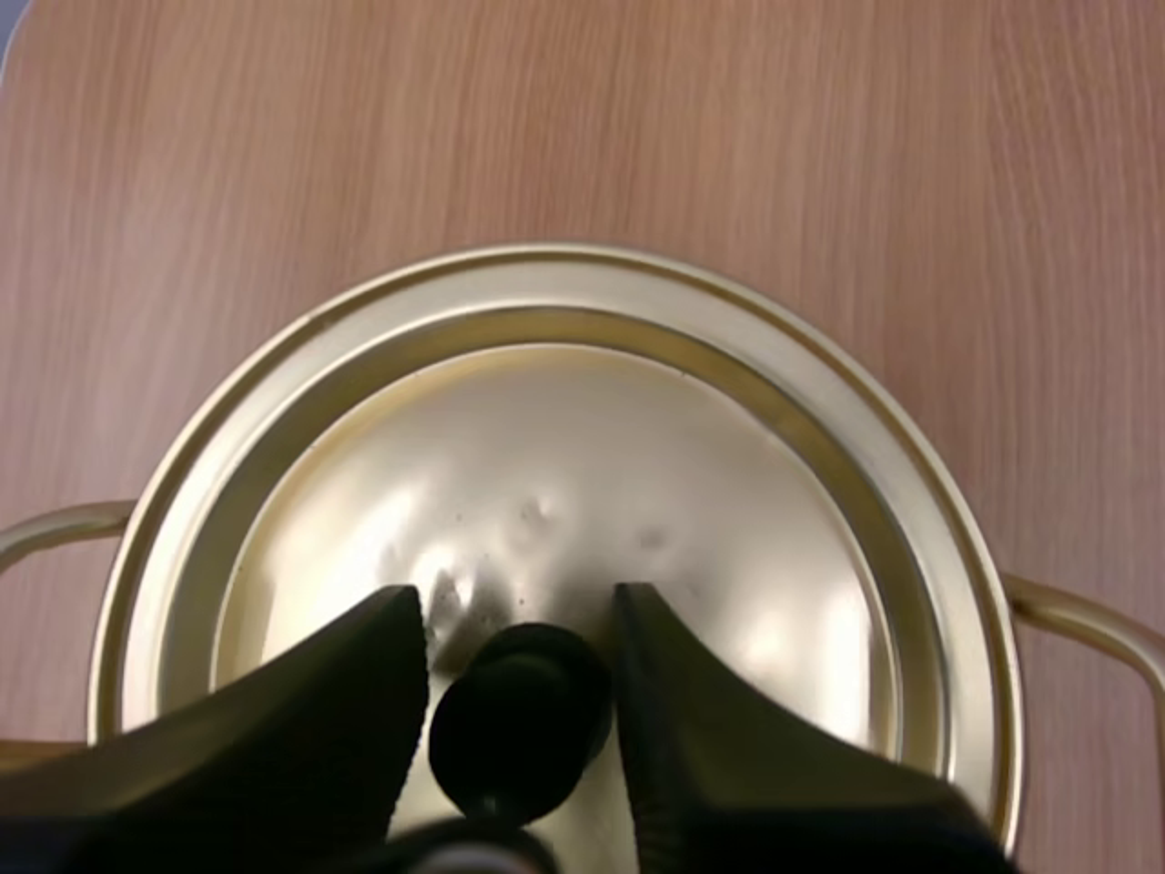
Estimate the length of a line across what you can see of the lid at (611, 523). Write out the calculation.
Physical size ~ 15.8 cm
Edge pixels: (159, 471), (992, 567)
Size in pixels = sqrt((992 - 159)**2 + (567 - 471)**2) = 839 px
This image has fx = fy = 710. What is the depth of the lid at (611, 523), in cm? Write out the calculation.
Depth = focal length * physical size / size in pixels = 710 * 15.8 / 839 = 13.4 cm
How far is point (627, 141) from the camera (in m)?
0.21
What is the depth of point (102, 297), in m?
0.23
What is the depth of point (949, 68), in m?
0.21
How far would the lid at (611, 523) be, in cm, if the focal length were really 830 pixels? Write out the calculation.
Depth = focal length * physical size / size in pixels = 830 * 15.8 / 839 = 15.6 cm
